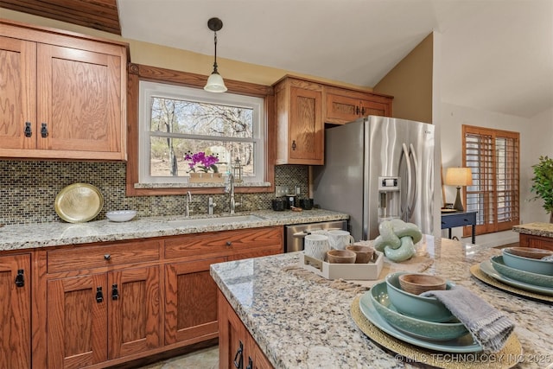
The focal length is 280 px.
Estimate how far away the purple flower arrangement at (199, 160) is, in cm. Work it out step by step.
Edge pixels: (184, 160), (218, 160)
Actual size ≈ 33.8 cm
Size in pixels = 218 − 184 = 34 px
Distance from the camera = focal length × actual size ÷ size in pixels = 280 × 33.8 ÷ 34 = 278.4 cm
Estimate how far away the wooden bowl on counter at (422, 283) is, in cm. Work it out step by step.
Edge pixels: (399, 283), (446, 283)
Actual size ≈ 11.5 cm
Size in pixels = 446 − 399 = 47 px
Distance from the camera = focal length × actual size ÷ size in pixels = 280 × 11.5 ÷ 47 = 68.5 cm
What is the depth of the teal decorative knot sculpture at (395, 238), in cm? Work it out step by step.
Edge pixels: (378, 225), (421, 239)
Actual size ≈ 18.2 cm
Size in pixels = √((421 − 378)² + (239 − 225)²) = 45 px
Distance from the camera = focal length × actual size ÷ size in pixels = 280 × 18.2 ÷ 45 = 113.2 cm
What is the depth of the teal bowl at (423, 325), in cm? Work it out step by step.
Edge pixels: (370, 289), (458, 338)
Actual size ≈ 20.0 cm
Size in pixels = √((458 − 370)² + (338 − 289)²) = 101 px
Distance from the camera = focal length × actual size ÷ size in pixels = 280 × 20.0 ÷ 101 = 55.4 cm
